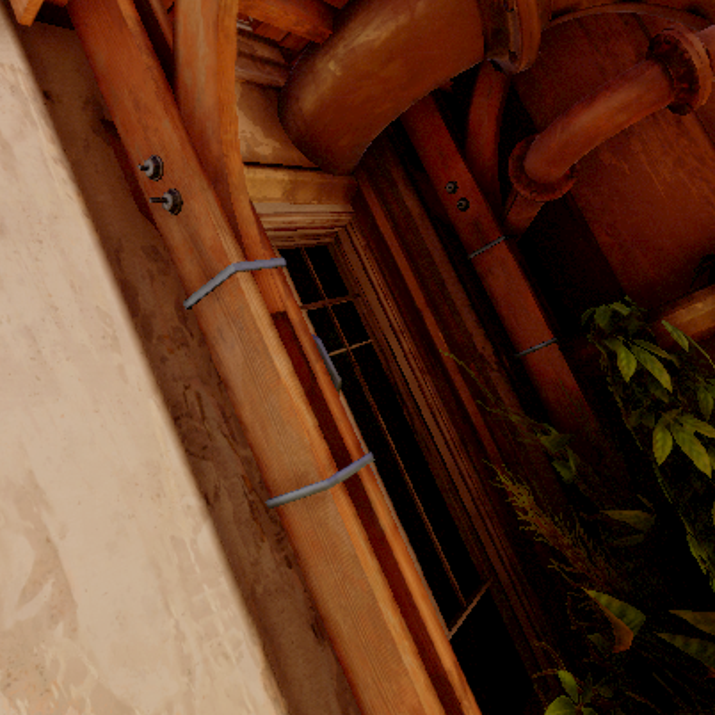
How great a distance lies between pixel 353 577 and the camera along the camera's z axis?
1415 mm

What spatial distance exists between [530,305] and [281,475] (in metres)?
1.88

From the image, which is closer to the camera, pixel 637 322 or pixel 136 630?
pixel 136 630

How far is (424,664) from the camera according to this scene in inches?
59.0

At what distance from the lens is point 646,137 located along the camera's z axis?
2.71 m

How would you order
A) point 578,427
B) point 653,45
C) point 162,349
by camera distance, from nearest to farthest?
point 162,349, point 653,45, point 578,427

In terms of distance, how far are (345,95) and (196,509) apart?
6.06 ft

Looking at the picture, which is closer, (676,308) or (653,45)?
(653,45)

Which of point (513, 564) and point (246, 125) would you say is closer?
point (246, 125)

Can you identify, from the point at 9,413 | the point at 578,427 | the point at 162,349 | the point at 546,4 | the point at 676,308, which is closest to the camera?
the point at 9,413

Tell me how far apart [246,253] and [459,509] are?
80.5 inches

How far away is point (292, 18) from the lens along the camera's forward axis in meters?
2.15

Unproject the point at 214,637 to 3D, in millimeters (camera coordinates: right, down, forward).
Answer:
(-312, 600, 1284)

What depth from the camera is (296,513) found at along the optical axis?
4.87ft

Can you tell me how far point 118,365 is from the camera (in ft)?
4.38

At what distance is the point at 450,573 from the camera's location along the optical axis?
111 inches

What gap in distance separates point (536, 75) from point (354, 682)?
2.73 m

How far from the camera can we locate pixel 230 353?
1.50 m

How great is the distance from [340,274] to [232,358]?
168 centimetres

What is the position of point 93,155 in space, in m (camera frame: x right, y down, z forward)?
(-0.79, -0.61, 1.64)

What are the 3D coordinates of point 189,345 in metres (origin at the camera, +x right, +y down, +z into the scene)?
(-0.49, -0.04, 1.65)

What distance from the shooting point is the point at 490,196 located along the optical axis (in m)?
2.95

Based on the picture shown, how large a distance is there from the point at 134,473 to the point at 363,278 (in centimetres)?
202
